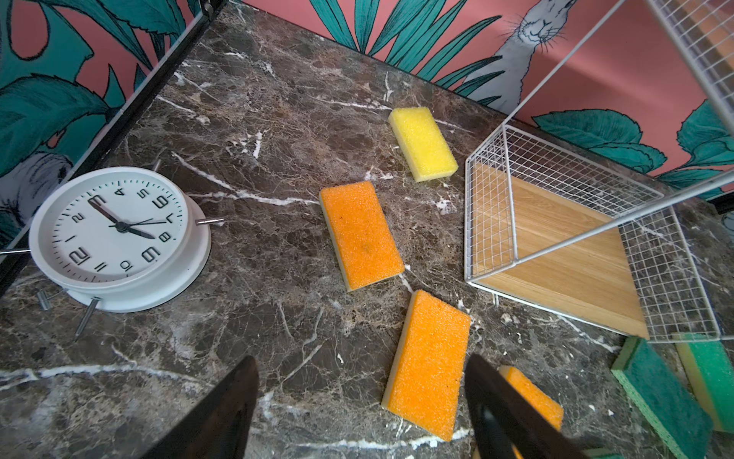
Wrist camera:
1. How long is a straight line from the fingertips to the clock at (118,243)?
[1] 15.3 cm
[2] 22.9 cm
2
2. The orange sponge at (421,393), left of the hand or right of it?
[1] left
[2] right
2
3. Is moving up or moving down in the wrist cam view what aims the gripper at the orange sponge at (421,393)?
[1] up
[2] down
2
